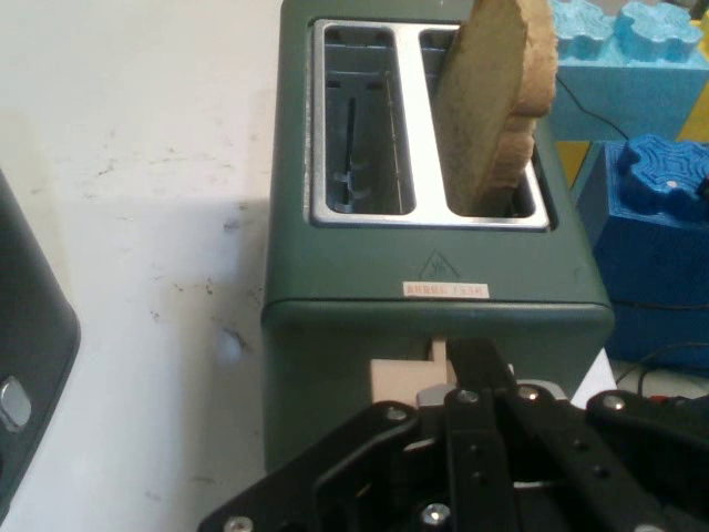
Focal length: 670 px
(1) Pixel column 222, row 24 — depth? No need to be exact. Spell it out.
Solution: Sixty-two centimetres.
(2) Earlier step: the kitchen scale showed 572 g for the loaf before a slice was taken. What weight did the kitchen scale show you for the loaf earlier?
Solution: The scale showed 572 g for the loaf.
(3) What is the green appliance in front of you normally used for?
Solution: It is normally used for toasting bread.
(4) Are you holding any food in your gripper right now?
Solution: No, there is no food in my gripper.
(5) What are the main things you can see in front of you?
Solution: Green toaster, bread slice, blue blocks, white table
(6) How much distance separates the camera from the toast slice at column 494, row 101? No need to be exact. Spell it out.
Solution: Twenty-eight centimetres.
